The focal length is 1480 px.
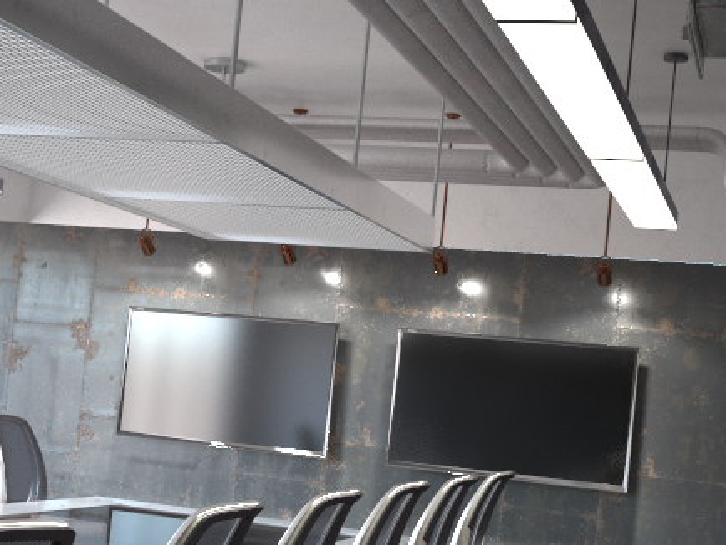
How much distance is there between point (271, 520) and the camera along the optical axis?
25.6 ft

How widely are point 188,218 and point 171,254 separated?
10.0 ft

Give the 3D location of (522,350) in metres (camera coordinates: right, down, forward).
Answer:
(1.06, 0.52, 10.05)

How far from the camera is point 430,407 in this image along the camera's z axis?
10.2 meters

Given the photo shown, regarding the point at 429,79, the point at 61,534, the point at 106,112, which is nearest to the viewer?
the point at 61,534

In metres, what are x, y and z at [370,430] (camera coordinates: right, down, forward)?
(0.05, 1.11, 10.39)

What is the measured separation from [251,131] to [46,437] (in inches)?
244

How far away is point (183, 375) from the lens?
10.7 m

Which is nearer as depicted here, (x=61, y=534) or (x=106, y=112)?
(x=61, y=534)

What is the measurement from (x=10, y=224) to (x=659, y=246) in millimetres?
4846

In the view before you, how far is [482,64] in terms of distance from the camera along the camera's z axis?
5.95 meters

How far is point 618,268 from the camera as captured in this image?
10.1 meters

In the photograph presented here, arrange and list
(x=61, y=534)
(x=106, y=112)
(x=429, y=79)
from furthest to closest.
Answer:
(x=429, y=79) → (x=106, y=112) → (x=61, y=534)

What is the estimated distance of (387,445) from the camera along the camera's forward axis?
10.3m

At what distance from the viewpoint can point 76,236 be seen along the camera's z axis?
439 inches

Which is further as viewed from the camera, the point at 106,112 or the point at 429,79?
the point at 429,79

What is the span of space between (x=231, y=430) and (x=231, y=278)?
1.12m

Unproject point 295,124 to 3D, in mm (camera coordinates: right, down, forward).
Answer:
(-431, -929, 9389)

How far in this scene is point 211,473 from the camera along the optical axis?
10.7 m

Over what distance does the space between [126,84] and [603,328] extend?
6174 mm

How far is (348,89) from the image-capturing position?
9322mm

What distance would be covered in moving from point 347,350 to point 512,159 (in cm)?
280

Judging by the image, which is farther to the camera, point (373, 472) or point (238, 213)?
point (373, 472)
